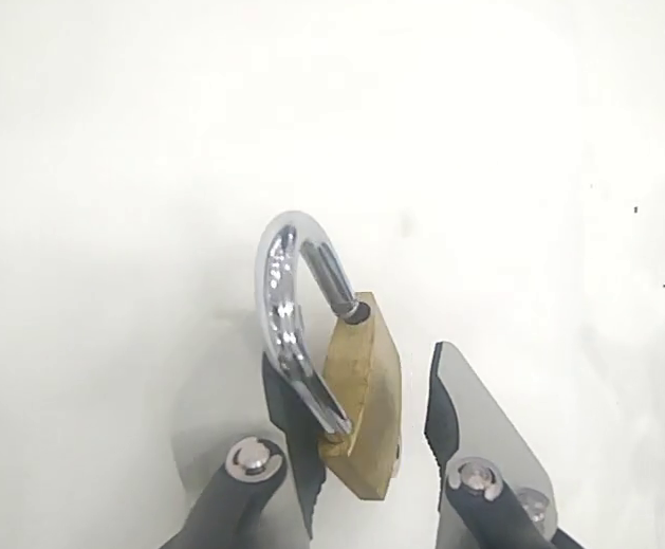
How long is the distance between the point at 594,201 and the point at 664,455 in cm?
17.5

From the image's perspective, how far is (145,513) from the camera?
11.9 cm

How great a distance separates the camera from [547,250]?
0.687 feet

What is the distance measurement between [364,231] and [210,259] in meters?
0.048

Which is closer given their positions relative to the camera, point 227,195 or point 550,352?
point 227,195

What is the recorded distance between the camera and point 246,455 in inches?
3.38

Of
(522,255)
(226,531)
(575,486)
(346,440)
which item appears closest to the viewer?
(226,531)

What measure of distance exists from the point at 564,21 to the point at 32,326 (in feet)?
0.734

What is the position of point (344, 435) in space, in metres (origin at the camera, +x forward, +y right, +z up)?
(0.106, 0.002, -0.034)

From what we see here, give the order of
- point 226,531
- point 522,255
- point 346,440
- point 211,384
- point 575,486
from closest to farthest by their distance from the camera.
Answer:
point 226,531
point 346,440
point 211,384
point 522,255
point 575,486

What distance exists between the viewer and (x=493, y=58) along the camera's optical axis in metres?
0.191

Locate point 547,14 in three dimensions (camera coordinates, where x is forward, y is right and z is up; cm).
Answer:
(21.0, 8.6, 10.4)

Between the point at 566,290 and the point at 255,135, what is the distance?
0.500ft

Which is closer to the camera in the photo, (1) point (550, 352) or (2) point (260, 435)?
(2) point (260, 435)

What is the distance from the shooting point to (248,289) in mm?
135

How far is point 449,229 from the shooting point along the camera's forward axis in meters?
0.177

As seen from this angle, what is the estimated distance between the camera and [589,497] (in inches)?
9.18

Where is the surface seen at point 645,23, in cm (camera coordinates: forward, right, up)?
(25.6, 15.6, 12.6)

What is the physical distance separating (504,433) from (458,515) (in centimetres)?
3.1

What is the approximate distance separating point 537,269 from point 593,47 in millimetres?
106

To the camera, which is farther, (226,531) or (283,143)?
(283,143)

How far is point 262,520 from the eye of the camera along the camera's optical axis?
0.077m

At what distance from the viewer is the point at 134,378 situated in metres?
0.119
